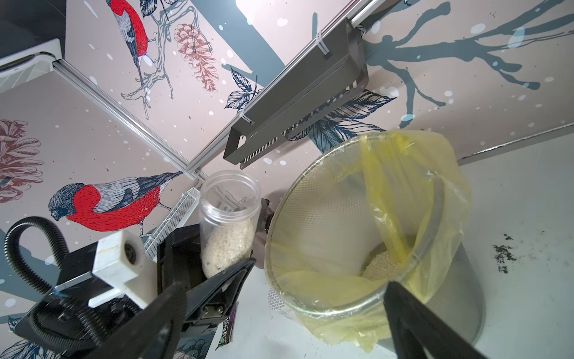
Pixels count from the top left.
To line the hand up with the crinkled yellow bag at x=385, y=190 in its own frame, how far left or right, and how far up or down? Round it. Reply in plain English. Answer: Move 18 cm to the right and 9 cm down.
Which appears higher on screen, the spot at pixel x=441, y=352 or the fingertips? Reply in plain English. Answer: In the image, the fingertips appear higher than the spot at pixel x=441, y=352.
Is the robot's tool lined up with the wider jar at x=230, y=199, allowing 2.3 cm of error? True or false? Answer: False.
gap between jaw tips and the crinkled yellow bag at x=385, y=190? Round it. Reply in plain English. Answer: It's 32 cm.
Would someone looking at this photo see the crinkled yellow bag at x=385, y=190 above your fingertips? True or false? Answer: True.
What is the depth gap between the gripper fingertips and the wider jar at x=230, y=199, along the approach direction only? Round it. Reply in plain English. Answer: Something like 9 cm.
